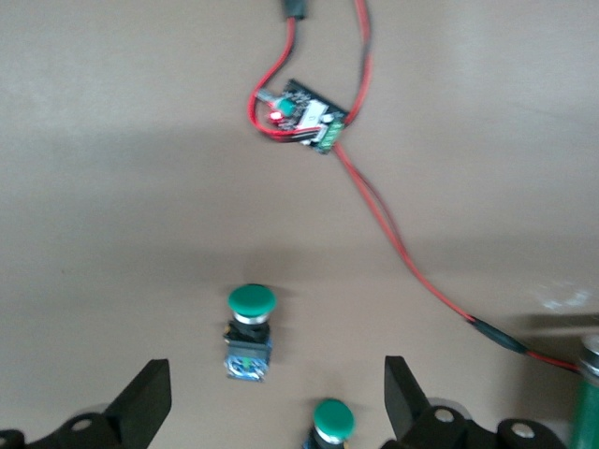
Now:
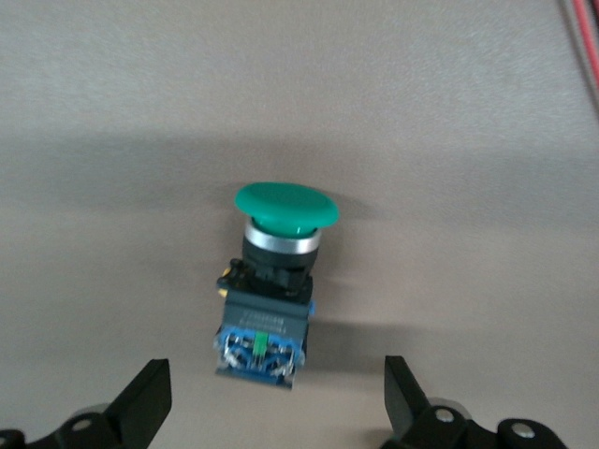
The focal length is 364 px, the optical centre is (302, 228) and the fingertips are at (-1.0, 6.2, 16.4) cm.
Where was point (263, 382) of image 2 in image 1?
[250, 380]
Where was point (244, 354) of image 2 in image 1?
[239, 367]
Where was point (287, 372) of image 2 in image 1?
[261, 374]
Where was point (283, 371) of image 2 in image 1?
[259, 374]
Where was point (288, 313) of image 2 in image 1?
[257, 348]
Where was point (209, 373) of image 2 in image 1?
[223, 377]
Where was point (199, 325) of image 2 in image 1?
[216, 354]
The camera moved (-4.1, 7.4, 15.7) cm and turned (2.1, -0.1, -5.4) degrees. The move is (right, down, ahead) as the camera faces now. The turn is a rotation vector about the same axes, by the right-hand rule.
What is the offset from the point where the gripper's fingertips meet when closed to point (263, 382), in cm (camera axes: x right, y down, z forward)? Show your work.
In image 1: (250, 380)
Lens distortion: small
Corrected for the turn = (250, 380) rotated by (-2.1, 0.1, 5.4) degrees = (235, 390)
Shift in x = 235 − 263 = -28 px
Pixels from centre = 235 − 302 = -67 px
Depth = (focal length × move right − pixels from centre × move ahead) / shift = (364 × (-4.1) − (-67) × 15.7) / (-28) = (-1492.4 − (-1051.9)) / (-28) = -440.5 / (-28) = 15.7 cm
Right of the camera = (x − centre x) × depth / focal length = (263 − 302) × 15.7 / 364 = -1.7 cm
Down from the camera = (y − centre y) × depth / focal length = (382 − 228) × 15.7 / 364 = 6.6 cm
Offset = (right, down, depth) − fingertips = (-1.7, 6.6, 15.7) − (-1.0, 6.2, 16.4) = (-0.7, 0.4, -0.7) cm
Between the fingers? yes
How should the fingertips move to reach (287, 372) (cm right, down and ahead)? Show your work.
In image 1: (261, 374)
Lens distortion: small
Corrected for the turn = (261, 374) rotated by (-2.1, 0.1, 5.4) degrees = (247, 385)
Shift in x = 247 − 287 = -40 px
Pixels from centre = 247 − 302 = -55 px
Depth = (focal length × move right − pixels from centre × move ahead) / shift = (364 × (-4.1) − (-55) × 15.7) / (-40) = (-1492.4 − (-863.5)) / (-40) = -628.9 / (-40) = 15.7 cm
Right of the camera = (x − centre x) × depth / focal length = (287 − 302) × 15.7 / 364 = -0.6 cm
Down from the camera = (y − centre y) × depth / focal length = (372 − 228) × 15.7 / 364 = 6.2 cm
Offset = (right, down, depth) − fingertips = (-0.6, 6.2, 15.7) − (-1.0, 6.2, 16.4) = (0.4, 0.0, -0.7) cm
Between the fingers? yes
